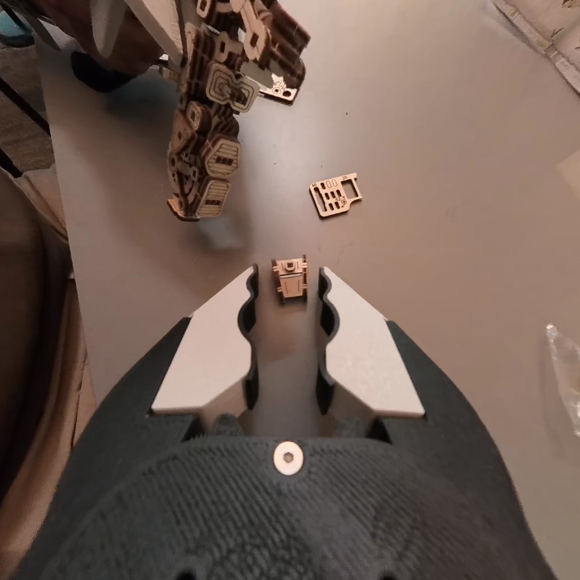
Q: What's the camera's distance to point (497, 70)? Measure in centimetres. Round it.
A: 22 centimetres
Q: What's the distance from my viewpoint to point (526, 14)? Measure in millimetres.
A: 219 millimetres
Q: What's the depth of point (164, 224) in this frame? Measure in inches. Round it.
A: 7 inches
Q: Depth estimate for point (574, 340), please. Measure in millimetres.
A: 157 millimetres
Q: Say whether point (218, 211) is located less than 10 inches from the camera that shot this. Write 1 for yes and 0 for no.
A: 1
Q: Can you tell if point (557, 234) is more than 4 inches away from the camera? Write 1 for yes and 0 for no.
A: 1
